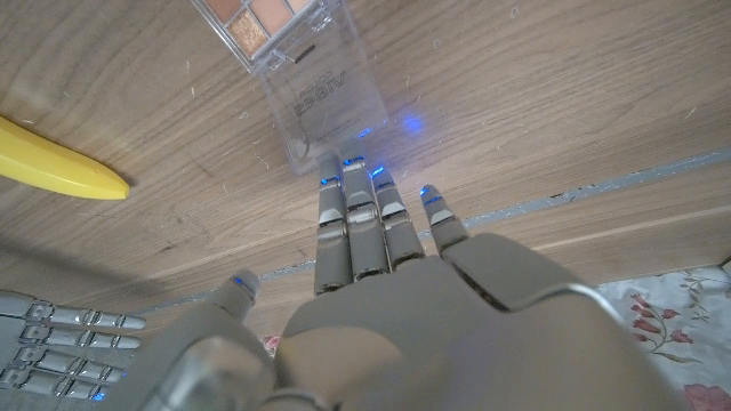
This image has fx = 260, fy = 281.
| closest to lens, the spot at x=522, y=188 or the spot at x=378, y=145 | the spot at x=378, y=145 |
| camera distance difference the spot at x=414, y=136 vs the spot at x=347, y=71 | 39 millimetres |
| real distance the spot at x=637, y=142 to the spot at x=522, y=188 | 91 millimetres |
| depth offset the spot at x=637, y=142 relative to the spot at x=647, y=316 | -163 millimetres |
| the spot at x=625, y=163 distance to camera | 239 millimetres |
